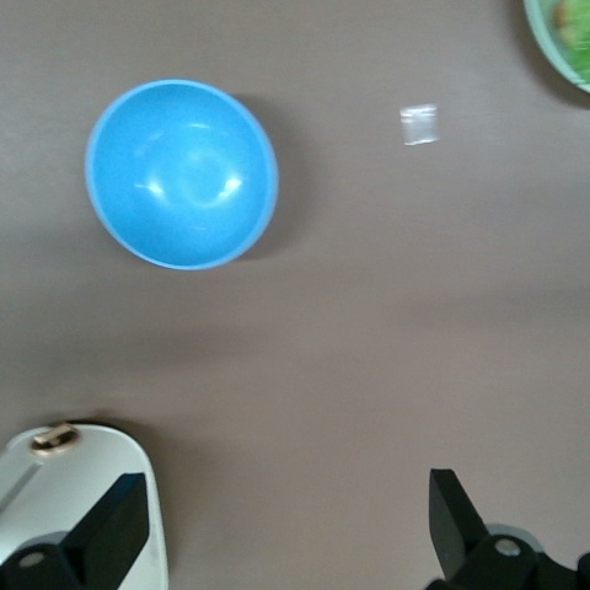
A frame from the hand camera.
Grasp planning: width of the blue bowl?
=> Around 0.137 metres
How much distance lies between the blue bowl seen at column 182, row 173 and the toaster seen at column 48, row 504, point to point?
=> Around 0.267 metres
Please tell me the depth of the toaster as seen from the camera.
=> Around 0.340 metres
